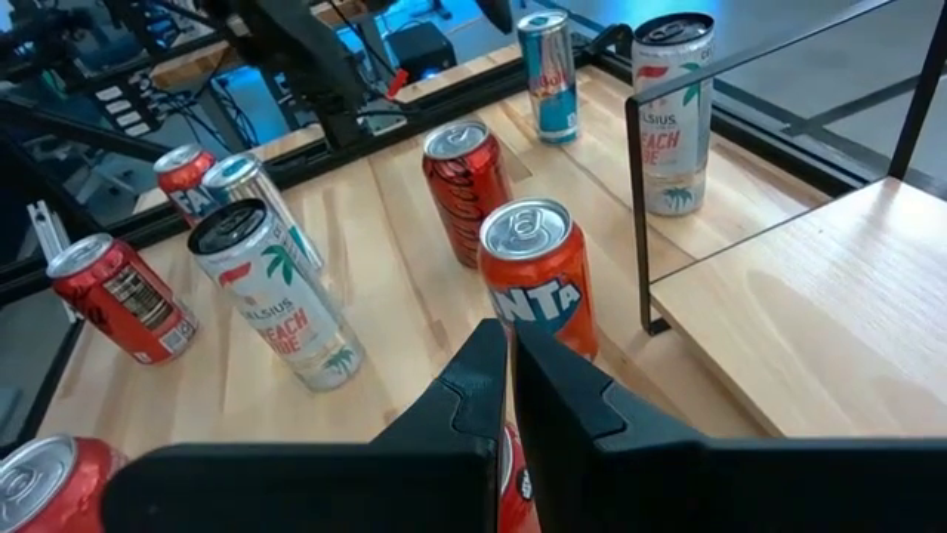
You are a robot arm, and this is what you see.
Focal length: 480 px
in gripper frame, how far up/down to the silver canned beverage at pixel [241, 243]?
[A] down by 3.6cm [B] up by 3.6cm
A
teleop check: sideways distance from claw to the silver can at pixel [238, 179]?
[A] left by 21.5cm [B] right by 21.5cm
A
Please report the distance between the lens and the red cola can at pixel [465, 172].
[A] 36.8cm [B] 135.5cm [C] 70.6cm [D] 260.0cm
A
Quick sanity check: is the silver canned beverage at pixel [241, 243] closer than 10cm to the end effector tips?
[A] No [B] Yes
A
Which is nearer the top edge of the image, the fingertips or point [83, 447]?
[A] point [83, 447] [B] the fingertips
B
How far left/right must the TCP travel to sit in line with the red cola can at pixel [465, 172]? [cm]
Left by 1.7cm
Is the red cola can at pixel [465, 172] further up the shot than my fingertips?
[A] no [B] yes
B
